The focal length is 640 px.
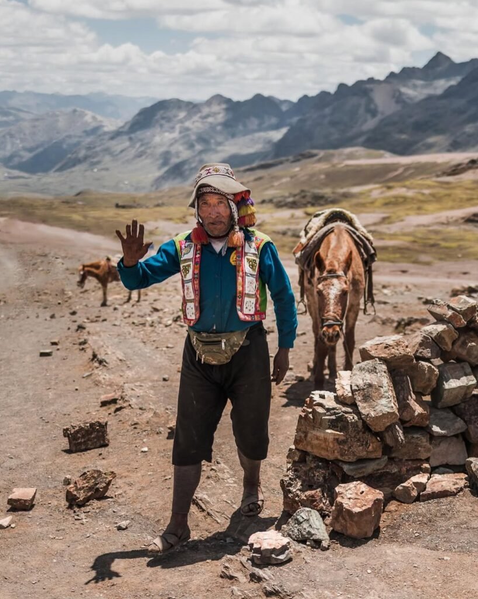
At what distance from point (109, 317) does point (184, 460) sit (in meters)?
11.4

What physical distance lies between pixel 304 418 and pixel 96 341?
8422 mm

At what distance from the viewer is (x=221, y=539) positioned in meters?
5.88

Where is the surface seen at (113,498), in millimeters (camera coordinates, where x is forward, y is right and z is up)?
(6853, -1336, -2112)

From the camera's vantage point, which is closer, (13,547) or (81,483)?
(13,547)

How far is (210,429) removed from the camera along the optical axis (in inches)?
228

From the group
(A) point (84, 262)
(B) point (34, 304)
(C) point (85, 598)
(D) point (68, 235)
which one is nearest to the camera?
(C) point (85, 598)

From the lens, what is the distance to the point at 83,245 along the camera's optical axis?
35.6 metres

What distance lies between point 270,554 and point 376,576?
2.66 feet

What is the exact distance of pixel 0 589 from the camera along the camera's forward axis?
16.4ft

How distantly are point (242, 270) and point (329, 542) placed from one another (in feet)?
7.90

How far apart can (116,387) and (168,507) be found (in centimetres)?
449

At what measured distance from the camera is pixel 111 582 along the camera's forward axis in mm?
5017

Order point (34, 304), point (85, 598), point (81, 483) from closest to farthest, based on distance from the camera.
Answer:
1. point (85, 598)
2. point (81, 483)
3. point (34, 304)

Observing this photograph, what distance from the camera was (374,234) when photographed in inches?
1710

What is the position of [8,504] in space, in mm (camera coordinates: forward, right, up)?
(6725, -2406, -2133)

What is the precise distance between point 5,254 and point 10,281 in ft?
24.7

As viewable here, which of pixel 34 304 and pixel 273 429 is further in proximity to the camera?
pixel 34 304

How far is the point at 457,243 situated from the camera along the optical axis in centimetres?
3796

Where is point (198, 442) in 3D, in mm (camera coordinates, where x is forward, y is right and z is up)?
(5731, -357, -1266)

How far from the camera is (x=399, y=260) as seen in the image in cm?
3159

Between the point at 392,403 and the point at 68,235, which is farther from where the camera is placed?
the point at 68,235

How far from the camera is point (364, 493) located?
18.5 ft
